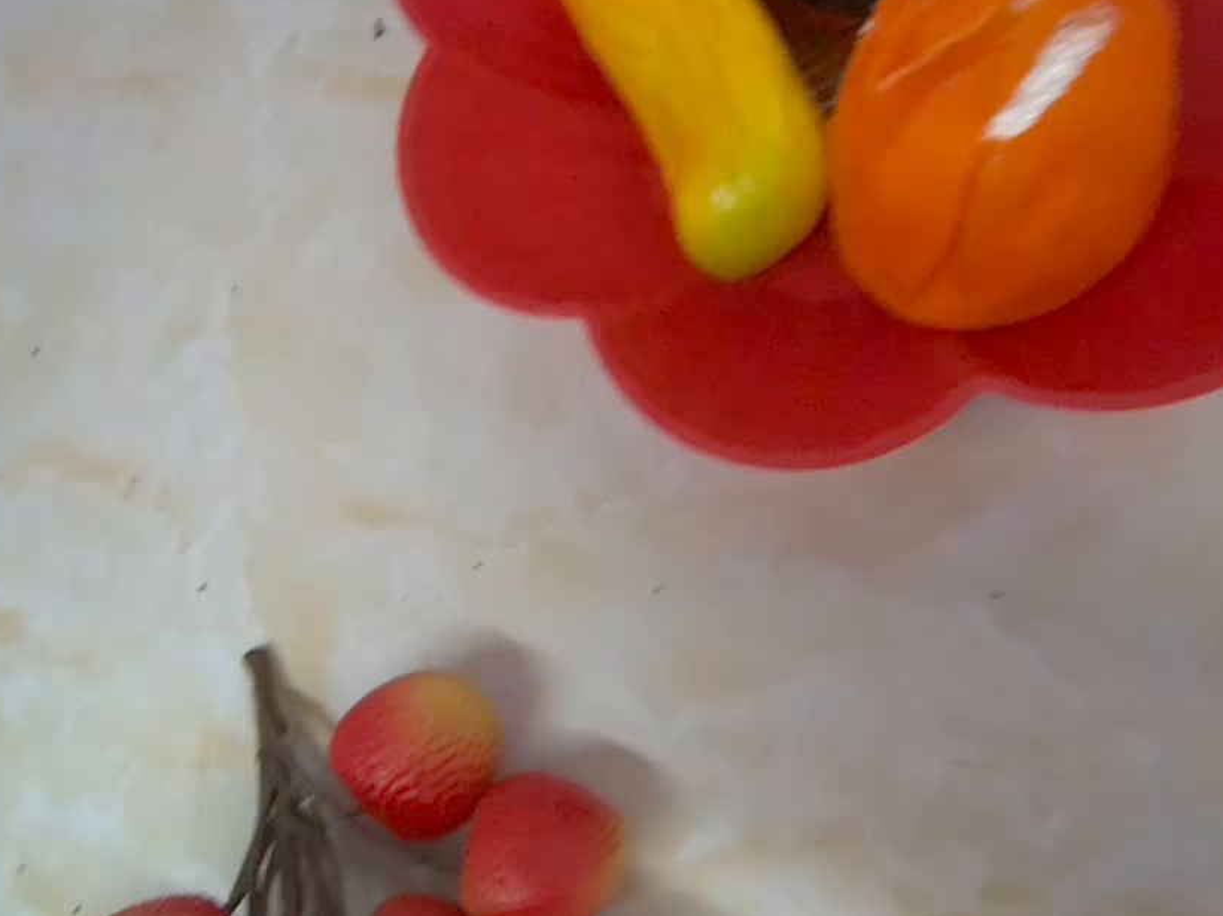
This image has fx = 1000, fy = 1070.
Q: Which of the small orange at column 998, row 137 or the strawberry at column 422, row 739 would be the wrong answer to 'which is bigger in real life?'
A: the strawberry
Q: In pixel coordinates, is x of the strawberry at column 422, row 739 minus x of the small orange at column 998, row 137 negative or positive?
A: negative
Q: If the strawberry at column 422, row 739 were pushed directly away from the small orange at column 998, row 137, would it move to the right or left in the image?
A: left
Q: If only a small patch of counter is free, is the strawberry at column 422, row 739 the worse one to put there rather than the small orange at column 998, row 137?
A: no
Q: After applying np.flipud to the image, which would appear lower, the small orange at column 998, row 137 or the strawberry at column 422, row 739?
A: the small orange
